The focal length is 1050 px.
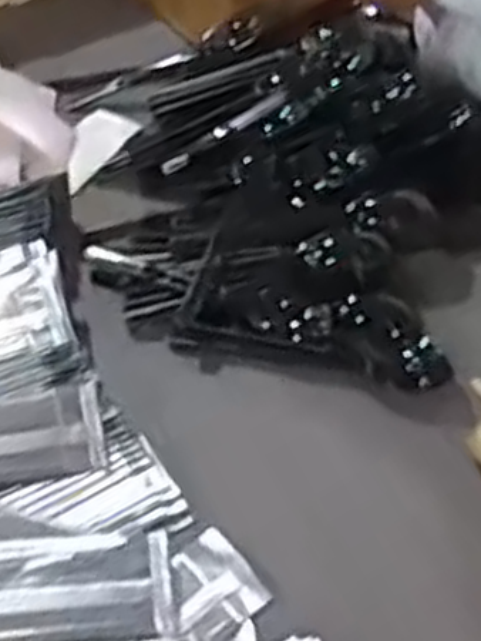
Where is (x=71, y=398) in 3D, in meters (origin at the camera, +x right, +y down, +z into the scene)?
(-0.097, 0.044, 0.612)

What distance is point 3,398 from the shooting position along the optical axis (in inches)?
23.46

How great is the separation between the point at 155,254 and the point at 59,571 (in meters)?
0.22

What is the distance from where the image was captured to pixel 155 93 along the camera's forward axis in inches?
31.17

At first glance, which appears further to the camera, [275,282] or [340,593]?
[275,282]

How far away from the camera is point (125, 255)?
0.69m

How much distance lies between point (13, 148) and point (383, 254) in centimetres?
27.3

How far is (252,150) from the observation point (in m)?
0.73

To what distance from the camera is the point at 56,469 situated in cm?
59.1

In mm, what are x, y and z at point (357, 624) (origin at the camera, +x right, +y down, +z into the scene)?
(57, 149, 570)

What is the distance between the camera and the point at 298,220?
688 mm

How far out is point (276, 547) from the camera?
23.02 inches

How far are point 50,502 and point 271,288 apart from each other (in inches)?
7.37

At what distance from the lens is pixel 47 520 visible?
575 millimetres

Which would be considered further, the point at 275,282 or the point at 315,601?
the point at 275,282

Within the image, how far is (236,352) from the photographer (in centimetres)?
66.4

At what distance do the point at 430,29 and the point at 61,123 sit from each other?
0.29 meters

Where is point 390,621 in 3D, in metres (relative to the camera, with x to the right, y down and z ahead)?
(0.073, 0.147, 0.569)

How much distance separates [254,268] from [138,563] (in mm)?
201

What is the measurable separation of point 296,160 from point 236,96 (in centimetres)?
8.6
